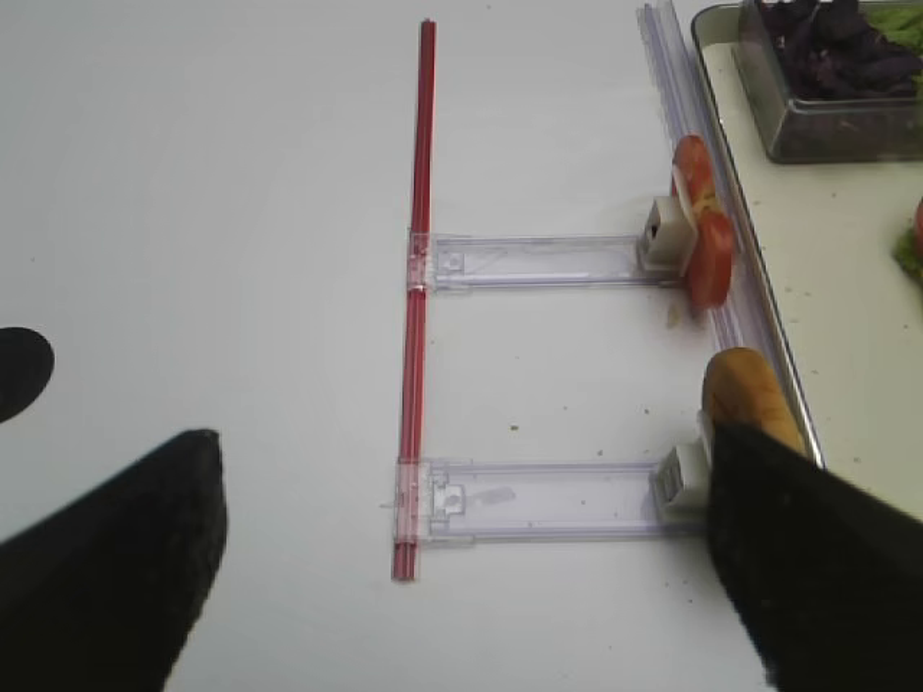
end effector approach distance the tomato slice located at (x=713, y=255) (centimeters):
21.8
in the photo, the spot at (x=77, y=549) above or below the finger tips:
below
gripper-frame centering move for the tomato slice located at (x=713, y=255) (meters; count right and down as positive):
+0.119, +0.027
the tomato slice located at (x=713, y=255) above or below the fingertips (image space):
above
